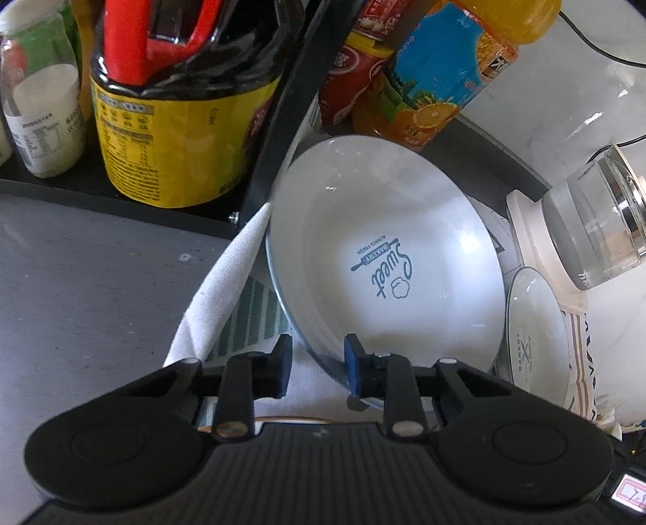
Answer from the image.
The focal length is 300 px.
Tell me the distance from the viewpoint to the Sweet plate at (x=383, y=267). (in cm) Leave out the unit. 22.5
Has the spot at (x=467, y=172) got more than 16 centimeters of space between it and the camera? Yes
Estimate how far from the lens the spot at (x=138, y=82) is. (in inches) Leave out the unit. 3.2
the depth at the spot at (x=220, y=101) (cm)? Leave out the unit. 10.1
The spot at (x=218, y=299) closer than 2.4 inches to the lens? No
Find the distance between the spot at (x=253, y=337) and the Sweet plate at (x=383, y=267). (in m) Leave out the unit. 0.111
